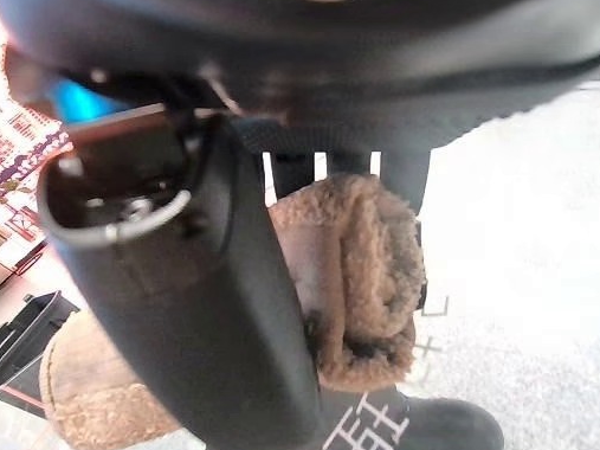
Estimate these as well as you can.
(1) Distance of the spot at pixel (263,383) from the lens?
A. 2.8 inches
B. 2.0 inches
Solution: A
(2) Tell me if the spot at pixel (246,362) is beyond 1.2 inches from the camera.
A. Yes
B. No
Solution: A
(3) What's the depth of the spot at pixel (249,407) in this frame?
A. 5.6 inches
B. 2.9 inches
C. 1.5 inches
D. 0.8 inches
Solution: B
